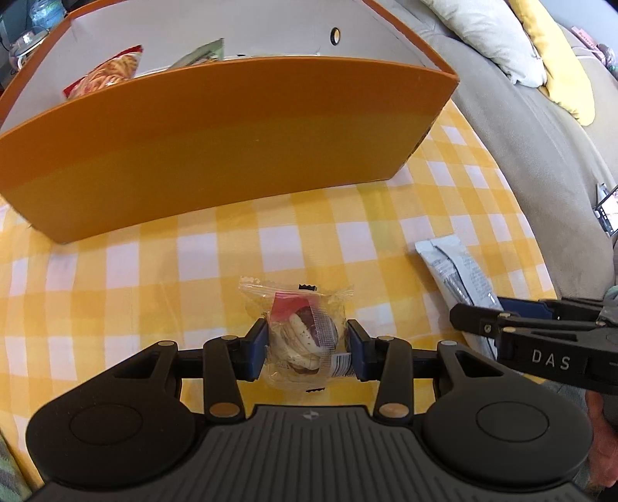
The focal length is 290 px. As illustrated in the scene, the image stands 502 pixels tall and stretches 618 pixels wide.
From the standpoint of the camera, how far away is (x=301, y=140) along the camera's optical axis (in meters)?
0.161

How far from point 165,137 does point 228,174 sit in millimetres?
53

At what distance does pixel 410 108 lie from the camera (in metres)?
0.156

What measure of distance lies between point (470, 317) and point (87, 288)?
25.9 cm

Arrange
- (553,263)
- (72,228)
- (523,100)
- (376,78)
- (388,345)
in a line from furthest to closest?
(523,100), (553,263), (72,228), (376,78), (388,345)

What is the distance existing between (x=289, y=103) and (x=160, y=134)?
2.63 inches

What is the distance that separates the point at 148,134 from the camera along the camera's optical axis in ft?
0.379

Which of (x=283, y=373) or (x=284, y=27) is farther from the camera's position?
(x=284, y=27)

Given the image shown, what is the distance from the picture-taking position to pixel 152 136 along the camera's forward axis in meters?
0.118

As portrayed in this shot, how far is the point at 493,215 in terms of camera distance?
253mm

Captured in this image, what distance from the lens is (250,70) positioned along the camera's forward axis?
0.105m

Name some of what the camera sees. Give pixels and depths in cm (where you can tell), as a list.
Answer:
- small clear-wrapped snack [299,335]
- yellow checked tablecloth [193,270]: 17.8 cm
- greenish packet [204,52]: 13.6 cm
- orange box [232,146]: 14.7 cm

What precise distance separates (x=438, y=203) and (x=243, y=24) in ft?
0.916

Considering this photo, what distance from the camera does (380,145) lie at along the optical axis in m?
0.186

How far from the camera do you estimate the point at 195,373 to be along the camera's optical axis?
0.301ft

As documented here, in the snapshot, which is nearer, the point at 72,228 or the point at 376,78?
the point at 376,78

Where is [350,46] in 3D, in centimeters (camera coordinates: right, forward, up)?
(4.2, 23.6, 21.7)

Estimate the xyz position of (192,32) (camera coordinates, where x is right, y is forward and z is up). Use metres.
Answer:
(-0.126, 0.218, 0.242)
